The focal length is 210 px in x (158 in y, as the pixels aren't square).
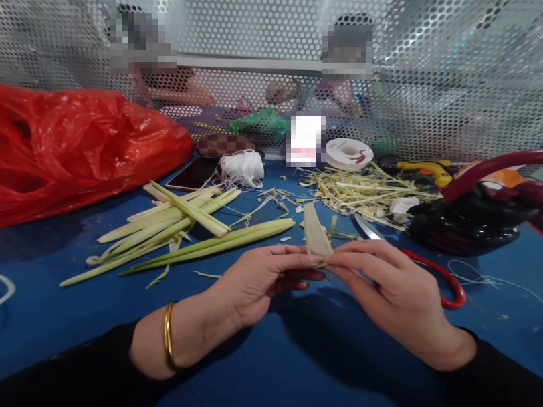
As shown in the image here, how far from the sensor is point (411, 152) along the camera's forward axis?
506mm

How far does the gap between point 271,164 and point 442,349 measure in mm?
498

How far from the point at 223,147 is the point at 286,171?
0.174 m

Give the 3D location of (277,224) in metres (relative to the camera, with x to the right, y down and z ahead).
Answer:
(0.010, 0.046, 0.337)

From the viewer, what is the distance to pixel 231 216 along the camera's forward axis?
374 mm

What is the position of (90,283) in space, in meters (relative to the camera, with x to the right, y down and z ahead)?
(-0.228, 0.134, 0.254)

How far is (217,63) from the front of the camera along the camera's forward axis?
1.384 feet

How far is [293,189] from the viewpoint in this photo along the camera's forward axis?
45.6 centimetres

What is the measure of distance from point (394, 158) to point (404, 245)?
32.2cm

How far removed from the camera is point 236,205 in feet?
1.308

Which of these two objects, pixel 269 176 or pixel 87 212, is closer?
pixel 87 212

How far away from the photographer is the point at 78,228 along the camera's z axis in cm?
33.1

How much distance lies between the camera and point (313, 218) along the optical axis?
0.229 metres

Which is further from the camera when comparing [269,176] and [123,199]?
[269,176]

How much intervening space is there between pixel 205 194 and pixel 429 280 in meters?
0.357

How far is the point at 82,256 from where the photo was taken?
288 millimetres

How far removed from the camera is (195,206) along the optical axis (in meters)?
0.345

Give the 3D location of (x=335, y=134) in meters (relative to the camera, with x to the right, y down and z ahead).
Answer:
(0.162, -0.232, 0.530)

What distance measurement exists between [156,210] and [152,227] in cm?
4.8

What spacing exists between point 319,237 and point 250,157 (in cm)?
28.3
